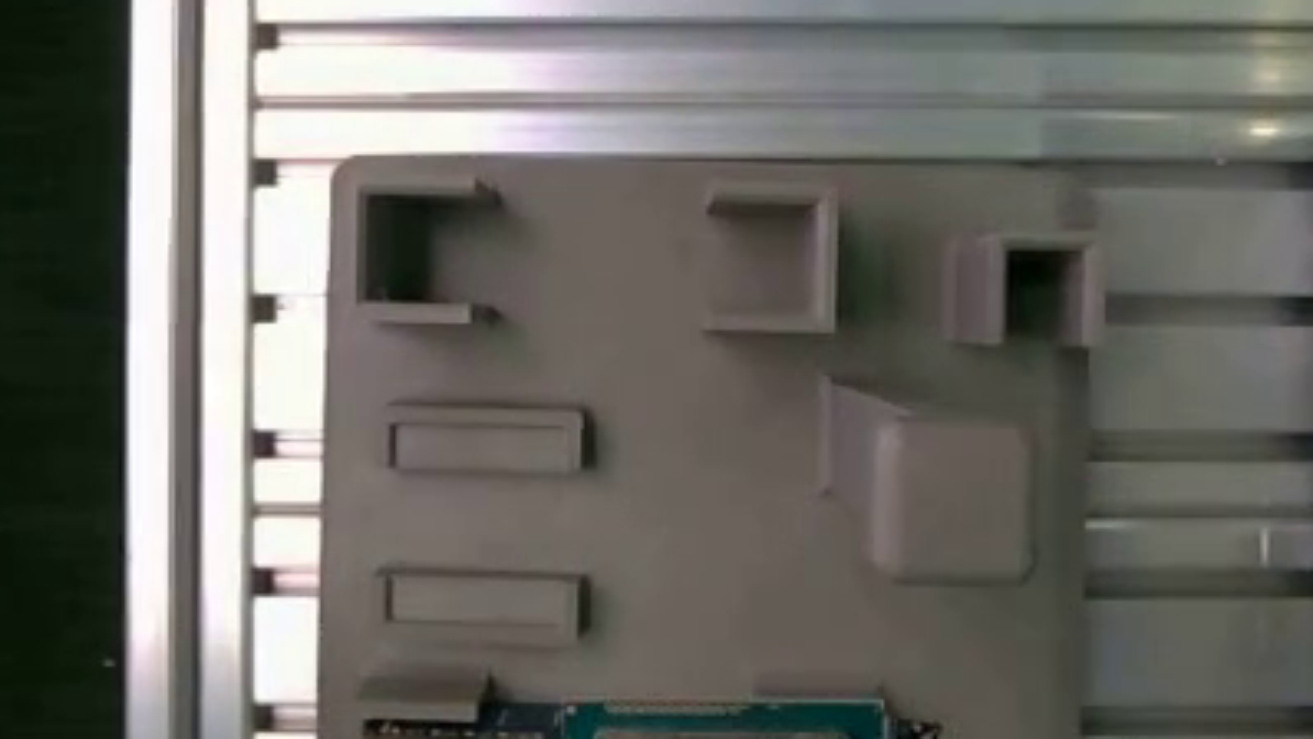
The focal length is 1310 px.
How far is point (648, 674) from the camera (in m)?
0.371
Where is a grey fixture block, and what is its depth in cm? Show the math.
Pixel: (935, 486)
Endpoints: (928, 410), (928, 582)
Apparent size = 582 - 410 = 172 px
True size: about 3.1 cm
Distance from the camera = focal length * true size / apparent size = 1310 * 3.1 / 172 = 23.6 cm
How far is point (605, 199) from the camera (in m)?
0.375
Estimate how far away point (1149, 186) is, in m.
0.379
